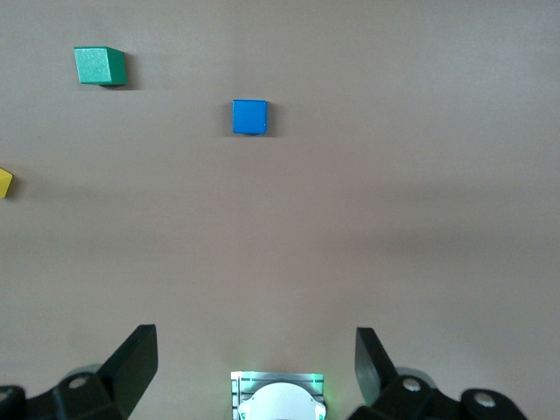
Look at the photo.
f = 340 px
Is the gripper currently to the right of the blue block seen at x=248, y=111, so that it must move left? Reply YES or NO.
YES
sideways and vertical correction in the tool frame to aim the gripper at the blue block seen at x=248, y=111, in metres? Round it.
You'd move 0.04 metres left and 0.17 metres up.
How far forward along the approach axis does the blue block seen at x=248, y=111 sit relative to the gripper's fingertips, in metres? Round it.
About 0.37 metres, forward only.
